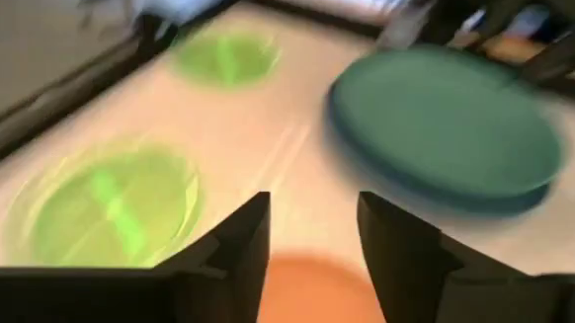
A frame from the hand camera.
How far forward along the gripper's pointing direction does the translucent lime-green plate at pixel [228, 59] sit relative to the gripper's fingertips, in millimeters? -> I'd say 368 millimeters.
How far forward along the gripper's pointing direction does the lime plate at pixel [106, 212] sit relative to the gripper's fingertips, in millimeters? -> I'd say 142 millimeters.
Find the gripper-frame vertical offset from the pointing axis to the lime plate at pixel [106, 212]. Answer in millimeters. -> The up/down offset of the lime plate at pixel [106, 212] from the tool axis, in the end effector's frame, is 90 millimeters down.
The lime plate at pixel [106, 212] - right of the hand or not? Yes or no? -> No.
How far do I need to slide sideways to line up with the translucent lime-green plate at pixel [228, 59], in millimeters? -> Roughly 88 millimeters left for the translucent lime-green plate at pixel [228, 59].
